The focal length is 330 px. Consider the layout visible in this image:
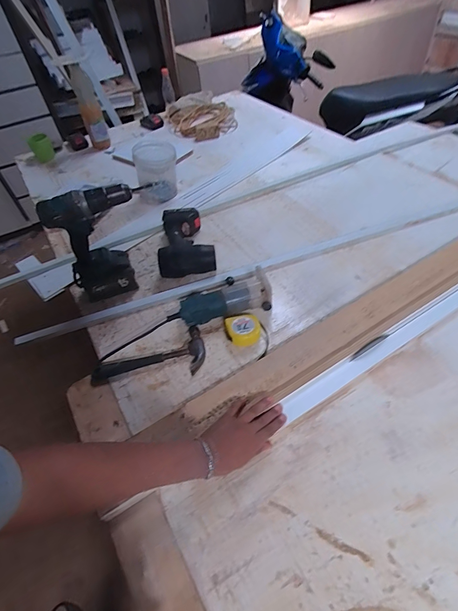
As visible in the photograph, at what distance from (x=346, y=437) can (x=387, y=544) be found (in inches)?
6.46

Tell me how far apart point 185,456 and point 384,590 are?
13.47 inches

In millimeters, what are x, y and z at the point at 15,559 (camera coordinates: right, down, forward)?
(-831, 989, 1303)

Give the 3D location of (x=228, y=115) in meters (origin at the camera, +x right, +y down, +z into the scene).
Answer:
(-0.004, -1.005, 1.769)

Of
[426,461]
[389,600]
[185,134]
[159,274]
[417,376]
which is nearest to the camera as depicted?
[389,600]

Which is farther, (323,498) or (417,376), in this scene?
(417,376)

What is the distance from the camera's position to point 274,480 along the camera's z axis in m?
0.58

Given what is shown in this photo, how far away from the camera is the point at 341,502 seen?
0.55 meters

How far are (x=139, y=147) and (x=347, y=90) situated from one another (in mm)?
1897

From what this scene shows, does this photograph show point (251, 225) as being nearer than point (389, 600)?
No

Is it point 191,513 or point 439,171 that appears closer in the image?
point 191,513

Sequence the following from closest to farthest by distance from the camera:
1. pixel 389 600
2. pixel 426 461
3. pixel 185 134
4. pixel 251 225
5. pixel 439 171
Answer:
pixel 389 600, pixel 426 461, pixel 251 225, pixel 439 171, pixel 185 134

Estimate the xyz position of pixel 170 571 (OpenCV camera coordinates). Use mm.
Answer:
(-90, 408, 513)

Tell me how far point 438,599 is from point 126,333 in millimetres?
750

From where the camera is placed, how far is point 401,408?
0.65 meters

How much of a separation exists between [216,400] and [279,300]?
32.2 cm

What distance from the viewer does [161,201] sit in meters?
1.24

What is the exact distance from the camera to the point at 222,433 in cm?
57.9

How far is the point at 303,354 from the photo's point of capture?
0.72m

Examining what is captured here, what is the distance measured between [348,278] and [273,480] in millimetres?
541

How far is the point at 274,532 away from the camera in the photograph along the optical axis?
534mm

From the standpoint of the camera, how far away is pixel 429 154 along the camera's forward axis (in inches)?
55.60

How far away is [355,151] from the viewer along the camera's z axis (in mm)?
1407
